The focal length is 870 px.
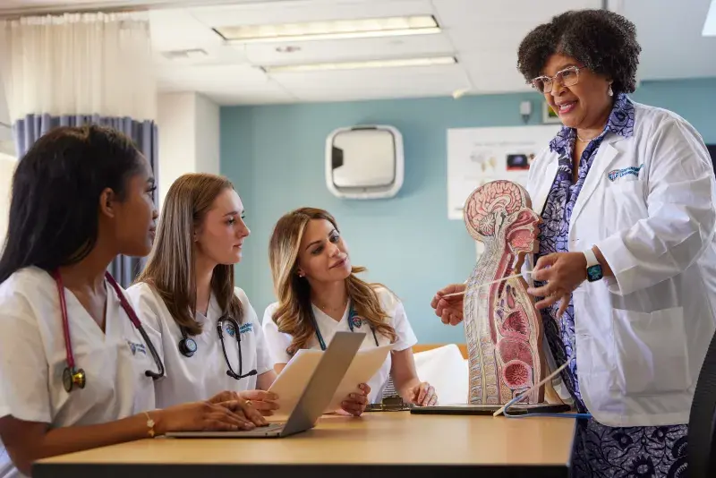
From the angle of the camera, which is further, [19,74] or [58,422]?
[19,74]

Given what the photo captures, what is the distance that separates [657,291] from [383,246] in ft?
14.3

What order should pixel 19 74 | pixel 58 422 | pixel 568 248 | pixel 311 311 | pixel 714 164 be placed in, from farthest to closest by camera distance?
pixel 714 164 → pixel 19 74 → pixel 311 311 → pixel 568 248 → pixel 58 422

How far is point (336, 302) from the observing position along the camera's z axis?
9.71ft

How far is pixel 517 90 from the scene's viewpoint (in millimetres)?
5922

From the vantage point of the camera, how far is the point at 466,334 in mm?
1927

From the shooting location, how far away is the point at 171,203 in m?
2.45

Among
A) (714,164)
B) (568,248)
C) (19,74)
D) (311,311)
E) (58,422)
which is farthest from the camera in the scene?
(714,164)

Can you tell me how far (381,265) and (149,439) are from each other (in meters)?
4.65

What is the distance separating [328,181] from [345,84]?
0.70 metres

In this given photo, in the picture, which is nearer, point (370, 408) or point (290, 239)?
point (370, 408)

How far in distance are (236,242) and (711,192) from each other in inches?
49.6

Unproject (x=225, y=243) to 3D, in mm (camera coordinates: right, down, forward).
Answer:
(-370, 11, 2424)

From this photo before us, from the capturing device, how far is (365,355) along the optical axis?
1.73 metres

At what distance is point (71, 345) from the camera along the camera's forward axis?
61.6 inches

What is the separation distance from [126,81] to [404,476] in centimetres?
353

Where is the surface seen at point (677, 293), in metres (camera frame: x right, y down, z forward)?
(0.66, 0.11, 1.80)

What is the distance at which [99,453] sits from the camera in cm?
125

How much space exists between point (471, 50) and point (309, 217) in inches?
91.2

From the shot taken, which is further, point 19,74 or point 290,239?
point 19,74

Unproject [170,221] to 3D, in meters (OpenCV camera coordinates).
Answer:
(-0.53, -0.05, 2.43)

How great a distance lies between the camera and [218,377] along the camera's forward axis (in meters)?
2.29

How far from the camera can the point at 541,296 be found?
74.6 inches
